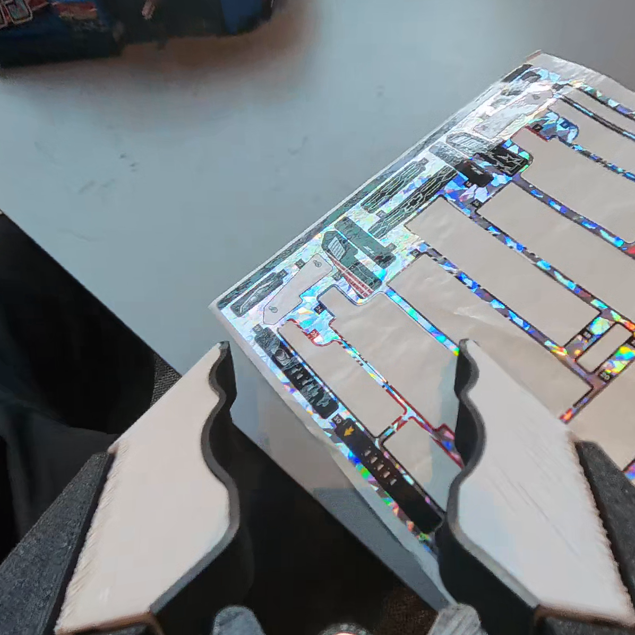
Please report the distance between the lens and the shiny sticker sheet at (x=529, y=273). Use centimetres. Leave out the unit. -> 16.8
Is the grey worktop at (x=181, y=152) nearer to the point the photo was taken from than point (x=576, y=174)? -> no
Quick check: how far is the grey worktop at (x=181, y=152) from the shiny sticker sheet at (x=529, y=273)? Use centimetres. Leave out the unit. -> 18.6
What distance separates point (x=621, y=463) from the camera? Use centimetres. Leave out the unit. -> 12.6
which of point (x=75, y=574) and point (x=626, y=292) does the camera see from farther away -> point (x=626, y=292)
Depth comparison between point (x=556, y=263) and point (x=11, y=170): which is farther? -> point (x=11, y=170)
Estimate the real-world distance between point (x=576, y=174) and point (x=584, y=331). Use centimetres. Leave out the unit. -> 7.4
